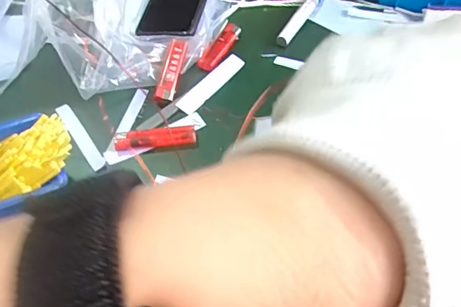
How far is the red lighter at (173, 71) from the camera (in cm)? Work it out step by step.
Endpoints: (181, 39), (161, 103)
Actual size ≈ 7.6 cm
Size in the image = √((181 − 161)² + (103 − 39)²) = 67 px
Focal length ≈ 420 px
Depth = focal length × actual size / size in the image = 420 × 7.6 / 67 = 47.6 cm
